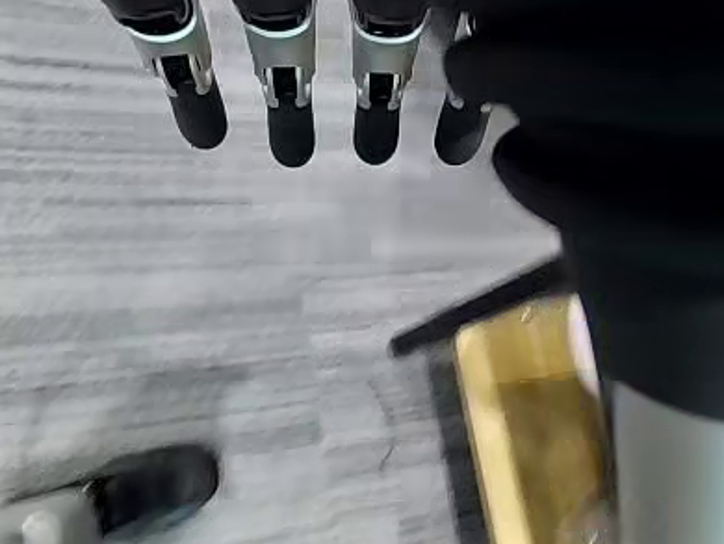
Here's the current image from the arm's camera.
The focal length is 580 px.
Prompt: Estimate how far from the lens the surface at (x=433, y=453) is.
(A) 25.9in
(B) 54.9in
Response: A

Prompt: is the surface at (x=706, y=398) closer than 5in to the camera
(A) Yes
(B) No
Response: A

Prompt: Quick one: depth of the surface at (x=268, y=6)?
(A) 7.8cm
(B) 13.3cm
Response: B

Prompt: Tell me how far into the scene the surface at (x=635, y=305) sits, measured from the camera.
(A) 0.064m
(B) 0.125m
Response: A

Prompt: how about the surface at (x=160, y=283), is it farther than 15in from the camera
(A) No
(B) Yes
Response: B

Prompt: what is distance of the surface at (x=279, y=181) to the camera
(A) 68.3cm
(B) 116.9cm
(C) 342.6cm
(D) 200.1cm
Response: A

